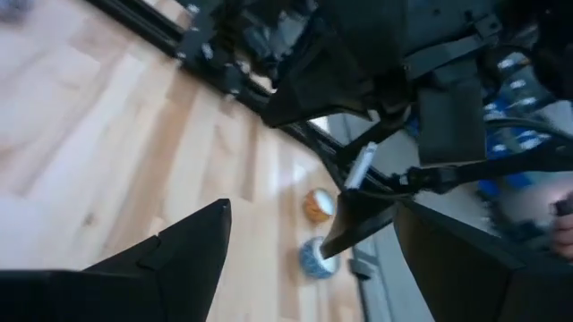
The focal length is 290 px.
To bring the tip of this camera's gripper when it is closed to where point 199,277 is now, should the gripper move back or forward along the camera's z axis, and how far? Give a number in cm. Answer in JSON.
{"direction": "back", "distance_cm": 3.2}

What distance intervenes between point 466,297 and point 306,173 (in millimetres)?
520

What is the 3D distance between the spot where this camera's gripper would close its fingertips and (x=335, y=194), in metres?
0.53

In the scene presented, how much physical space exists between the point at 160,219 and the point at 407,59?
0.30 meters

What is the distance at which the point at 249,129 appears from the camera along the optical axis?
0.54m

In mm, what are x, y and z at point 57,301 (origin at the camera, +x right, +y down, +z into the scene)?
(-29, 18, 36)

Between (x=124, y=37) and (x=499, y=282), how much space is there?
0.53m

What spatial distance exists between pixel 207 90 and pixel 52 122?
0.25 metres

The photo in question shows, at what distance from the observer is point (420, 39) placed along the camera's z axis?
160mm

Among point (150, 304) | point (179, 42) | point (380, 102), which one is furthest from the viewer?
point (179, 42)

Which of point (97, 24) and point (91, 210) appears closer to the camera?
point (91, 210)

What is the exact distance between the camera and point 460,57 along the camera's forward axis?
0.514 ft

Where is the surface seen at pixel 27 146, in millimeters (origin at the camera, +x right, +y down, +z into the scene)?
(-256, -17, 281)

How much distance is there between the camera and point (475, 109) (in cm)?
15.7

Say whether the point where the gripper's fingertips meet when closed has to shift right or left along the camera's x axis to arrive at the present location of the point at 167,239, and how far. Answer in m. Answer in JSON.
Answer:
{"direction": "left", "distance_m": 0.040}

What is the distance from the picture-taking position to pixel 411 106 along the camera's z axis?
0.573 feet

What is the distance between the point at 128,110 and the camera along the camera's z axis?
0.38m

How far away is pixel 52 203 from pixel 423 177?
0.77 m

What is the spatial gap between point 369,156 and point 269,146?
0.788 feet

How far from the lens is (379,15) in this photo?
156 mm

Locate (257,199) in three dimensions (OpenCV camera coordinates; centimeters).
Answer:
(-4.9, 5.5, 45.5)

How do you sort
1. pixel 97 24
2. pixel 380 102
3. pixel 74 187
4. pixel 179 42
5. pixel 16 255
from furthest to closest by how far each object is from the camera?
pixel 179 42 → pixel 97 24 → pixel 74 187 → pixel 16 255 → pixel 380 102

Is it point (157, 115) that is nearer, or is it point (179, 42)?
point (157, 115)

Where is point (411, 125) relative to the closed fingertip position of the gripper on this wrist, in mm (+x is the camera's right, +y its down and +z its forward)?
(66, -43, 69)

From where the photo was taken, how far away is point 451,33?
15.6 centimetres

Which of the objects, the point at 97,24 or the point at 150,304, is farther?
the point at 97,24

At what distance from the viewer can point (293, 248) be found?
1.476 feet
